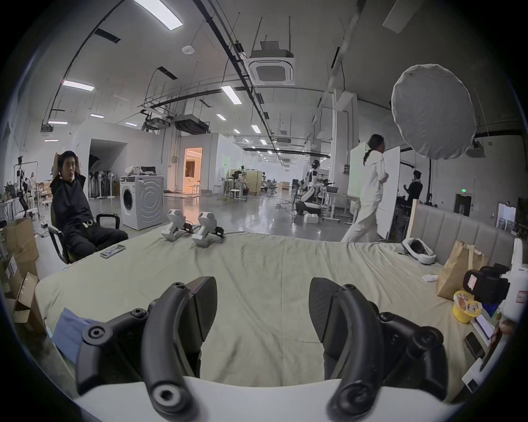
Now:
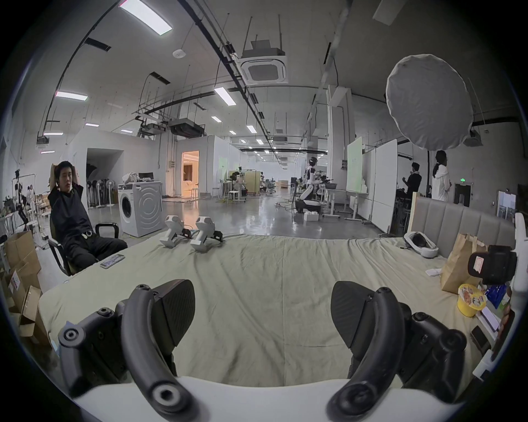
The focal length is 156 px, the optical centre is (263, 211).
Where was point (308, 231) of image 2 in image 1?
[307, 233]
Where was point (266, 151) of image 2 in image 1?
[269, 151]
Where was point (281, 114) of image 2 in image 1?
[286, 115]
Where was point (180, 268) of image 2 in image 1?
[181, 261]
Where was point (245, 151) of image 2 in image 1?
[249, 150]
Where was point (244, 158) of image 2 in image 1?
[246, 157]
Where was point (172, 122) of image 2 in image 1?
[177, 118]
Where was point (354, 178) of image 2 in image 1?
[355, 183]
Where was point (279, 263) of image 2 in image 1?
[279, 261]
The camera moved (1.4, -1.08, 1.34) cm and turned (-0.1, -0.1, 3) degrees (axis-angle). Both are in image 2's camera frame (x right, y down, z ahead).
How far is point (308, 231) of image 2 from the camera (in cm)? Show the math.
Match in image 1: (307, 233)
Lens distortion: small
Without the rotation = (307, 233) rotated by (0.1, 0.1, -3) degrees = (308, 230)
Parallax in y = 230 − 231 = -1 px, too small to triangulate
Depth ≈ 276.0 cm
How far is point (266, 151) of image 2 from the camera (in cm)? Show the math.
Match in image 1: (269, 151)
Lens distortion: small
Without the rotation = (269, 151) rotated by (0.1, 0.1, -3) degrees = (266, 150)
Parallax in y = 150 − 151 = -1 px, too small to triangulate
Depth ≈ 712.7 cm
